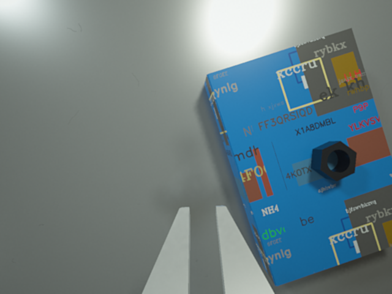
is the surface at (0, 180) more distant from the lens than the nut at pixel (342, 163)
Yep.
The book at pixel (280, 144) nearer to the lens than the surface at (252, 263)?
Nope.
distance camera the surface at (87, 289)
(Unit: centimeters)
20.2 cm.
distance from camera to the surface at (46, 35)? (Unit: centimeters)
19.9 cm.
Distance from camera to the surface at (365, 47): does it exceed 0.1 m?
Yep.
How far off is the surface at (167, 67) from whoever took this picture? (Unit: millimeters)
202 mm.
